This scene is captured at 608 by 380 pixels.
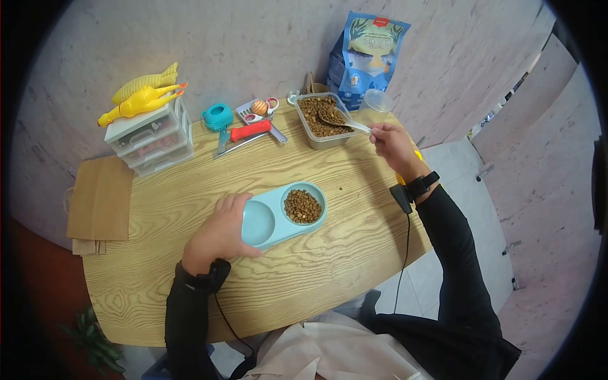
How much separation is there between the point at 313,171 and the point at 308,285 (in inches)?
10.53

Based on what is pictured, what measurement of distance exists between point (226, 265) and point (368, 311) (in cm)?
40.4

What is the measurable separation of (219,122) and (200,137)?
7.6 centimetres

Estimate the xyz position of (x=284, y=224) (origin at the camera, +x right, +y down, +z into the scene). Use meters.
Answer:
(-0.049, 0.080, 0.389)

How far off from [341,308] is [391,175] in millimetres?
405

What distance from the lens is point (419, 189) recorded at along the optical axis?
362 mm

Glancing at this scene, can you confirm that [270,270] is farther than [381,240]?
No

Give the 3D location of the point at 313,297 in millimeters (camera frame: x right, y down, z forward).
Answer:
(9, 238, 366)

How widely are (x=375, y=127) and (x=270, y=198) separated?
293 millimetres

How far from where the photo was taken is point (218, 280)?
1.013ft

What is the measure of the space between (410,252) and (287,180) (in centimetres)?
36.0

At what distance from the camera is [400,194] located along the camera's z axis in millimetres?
391

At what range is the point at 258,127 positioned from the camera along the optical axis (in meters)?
0.48

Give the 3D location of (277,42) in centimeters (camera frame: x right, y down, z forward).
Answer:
(-8.0, -36.5, 39.6)

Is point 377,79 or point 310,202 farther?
point 377,79

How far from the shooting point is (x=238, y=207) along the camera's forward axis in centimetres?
35.2

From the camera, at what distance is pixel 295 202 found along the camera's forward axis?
0.42 metres

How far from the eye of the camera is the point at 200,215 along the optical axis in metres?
0.40

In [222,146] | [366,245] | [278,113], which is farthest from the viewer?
[278,113]

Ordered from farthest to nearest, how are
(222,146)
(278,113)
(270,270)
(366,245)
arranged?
(278,113)
(222,146)
(366,245)
(270,270)

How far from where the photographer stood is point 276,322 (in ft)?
1.10

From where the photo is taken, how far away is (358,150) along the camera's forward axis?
1.737 feet
